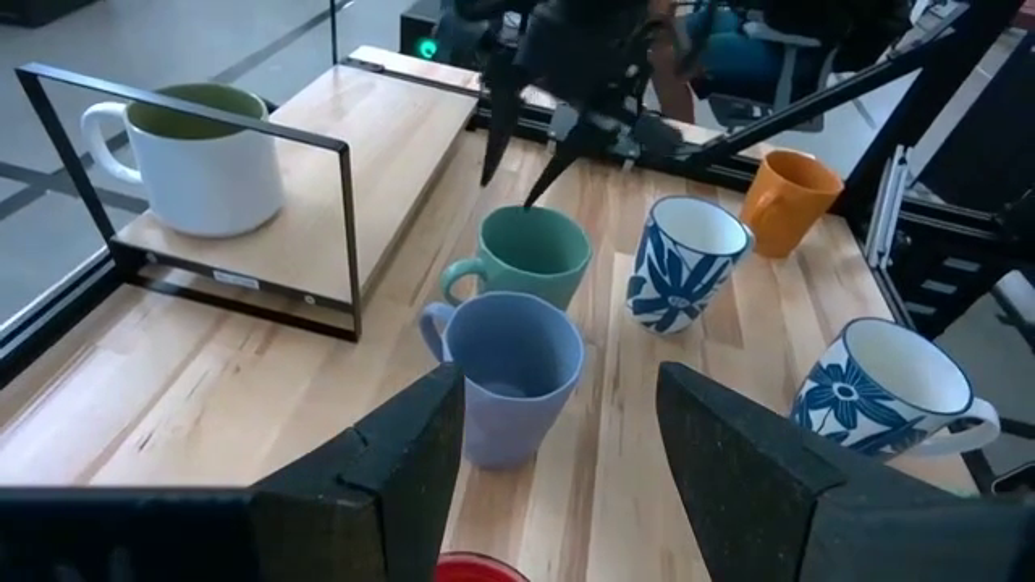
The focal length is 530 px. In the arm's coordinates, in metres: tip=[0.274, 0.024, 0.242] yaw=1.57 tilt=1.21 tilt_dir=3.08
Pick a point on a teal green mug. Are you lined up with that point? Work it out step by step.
Teal green mug: at (534, 256)
Spot straight below the gripper: below the picture
Offset right in the picture ≈ 0.028 m
Offset up in the picture ≈ 0.295 m
Picture right, in the arm's axes = (cos(yaw), sin(yaw)) = (cos(1.57), sin(1.57)) = (0.001, 1.000)
Picture up, in the arm's axes = (-sin(yaw), cos(yaw)) = (-1.000, 0.001)
Move = offset right × picture right + offset up × picture up = 0.028 × (0.001, 1.000) + 0.295 × (-1.000, 0.001) = (-0.295, 0.028) m
Goal = tip + move = (0.274, 0.024) + (-0.295, 0.028) = (-0.021, 0.052) m
Distance to move = √((-0.295)² + 0.028²) = 0.296 m
Lined up (within 0.02 m)? 0.296 ≥ 0.02, so no
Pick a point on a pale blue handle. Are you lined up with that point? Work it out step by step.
Pale blue handle: at (437, 314)
Spot straight below the gripper: below the picture
Offset right in the picture ≈ -0.043 m
Offset up in the picture ≈ 0.189 m
Picture right, in the arm's axes = (cos(yaw), sin(yaw)) = (cos(1.57), sin(1.57)) = (0.001, 1.000)
Picture up, in the arm's axes = (-sin(yaw), cos(yaw)) = (-1.000, 0.001)
Move = offset right × picture right + offset up × picture up = -0.043 × (0.001, 1.000) + 0.189 × (-1.000, 0.001) = (-0.189, -0.043) m
Goal = tip + move = (0.274, 0.024) + (-0.189, -0.043) = (0.085, -0.019) m
Distance to move = √((-0.189)² + (-0.043)²) = 0.194 m
Lined up (within 0.02 m)? 0.194 ≥ 0.02, so no
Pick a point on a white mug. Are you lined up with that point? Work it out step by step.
White mug: at (917, 387)
Spot straight below the gripper: below the picture
Offset right in the picture ≈ 0.299 m
Offset up in the picture ≈ 0.166 m
Picture right, in the arm's axes = (cos(yaw), sin(yaw)) = (cos(1.57), sin(1.57)) = (0.001, 1.000)
Picture up, in the arm's axes = (-sin(yaw), cos(yaw)) = (-1.000, 0.001)
Move = offset right × picture right + offset up × picture up = 0.299 × (0.001, 1.000) + 0.166 × (-1.000, 0.001) = (-0.166, 0.299) m
Goal = tip + move = (0.274, 0.024) + (-0.166, 0.299) = (0.108, 0.323) m
Distance to move = √((-0.166)² + 0.299²) = 0.342 m
Lined up (within 0.02 m)? 0.342 ≥ 0.02, so no
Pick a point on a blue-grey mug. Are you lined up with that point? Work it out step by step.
Blue-grey mug: at (681, 240)
Spot straight below the gripper: below the picture
Offset right in the picture ≈ 0.156 m
Offset up in the picture ≈ 0.312 m
Picture right, in the arm's axes = (cos(yaw), sin(yaw)) = (cos(1.57), sin(1.57)) = (0.001, 1.000)
Picture up, in the arm's axes = (-sin(yaw), cos(yaw)) = (-1.000, 0.001)
Move = offset right × picture right + offset up × picture up = 0.156 × (0.001, 1.000) + 0.312 × (-1.000, 0.001) = (-0.312, 0.156) m
Goal = tip + move = (0.274, 0.024) + (-0.312, 0.156) = (-0.038, 0.180) m
Distance to move = √((-0.312)² + 0.156²) = 0.349 m
Lined up (within 0.02 m)? 0.349 ≥ 0.02, so no
